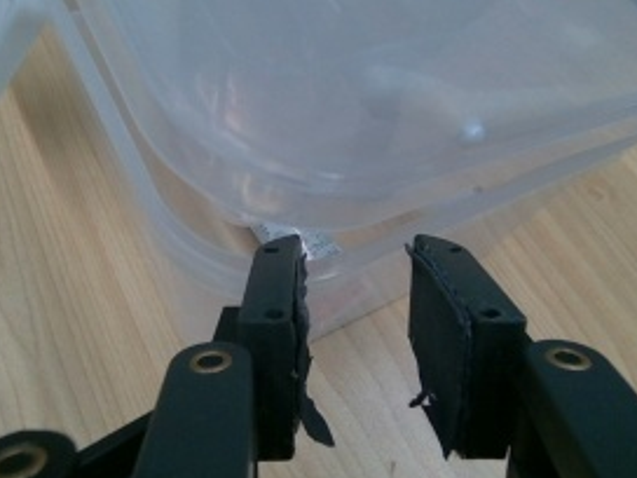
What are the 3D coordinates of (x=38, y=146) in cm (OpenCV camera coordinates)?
(-12.9, -4.3, 23.2)

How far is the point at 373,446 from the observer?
202mm

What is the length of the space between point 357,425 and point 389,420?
1.4cm

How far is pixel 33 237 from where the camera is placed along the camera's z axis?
0.212 m

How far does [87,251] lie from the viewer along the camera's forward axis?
214 mm

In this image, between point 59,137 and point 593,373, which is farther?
point 59,137

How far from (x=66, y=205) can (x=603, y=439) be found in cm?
22.2

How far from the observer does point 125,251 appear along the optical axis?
218 millimetres

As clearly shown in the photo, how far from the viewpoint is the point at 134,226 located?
0.224m

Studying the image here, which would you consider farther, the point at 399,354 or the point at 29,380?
the point at 399,354

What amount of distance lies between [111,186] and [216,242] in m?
0.054

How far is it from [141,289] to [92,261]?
24 millimetres

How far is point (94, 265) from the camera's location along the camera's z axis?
8.35 inches

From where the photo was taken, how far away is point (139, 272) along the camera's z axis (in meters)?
0.215

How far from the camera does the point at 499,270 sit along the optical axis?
0.845ft

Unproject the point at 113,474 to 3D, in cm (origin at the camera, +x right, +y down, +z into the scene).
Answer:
(-2.6, 3.0, 6.3)

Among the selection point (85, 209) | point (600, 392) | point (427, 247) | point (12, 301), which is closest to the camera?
point (600, 392)

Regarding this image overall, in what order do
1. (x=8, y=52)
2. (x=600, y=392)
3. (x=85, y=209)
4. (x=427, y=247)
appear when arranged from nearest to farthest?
(x=600, y=392), (x=427, y=247), (x=8, y=52), (x=85, y=209)

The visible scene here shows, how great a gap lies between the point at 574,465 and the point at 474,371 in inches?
0.82

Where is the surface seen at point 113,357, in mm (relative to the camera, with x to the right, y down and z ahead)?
(-80, 46, 196)

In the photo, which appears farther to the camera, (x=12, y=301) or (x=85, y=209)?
(x=85, y=209)

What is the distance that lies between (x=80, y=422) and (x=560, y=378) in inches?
6.84

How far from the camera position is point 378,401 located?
0.693ft
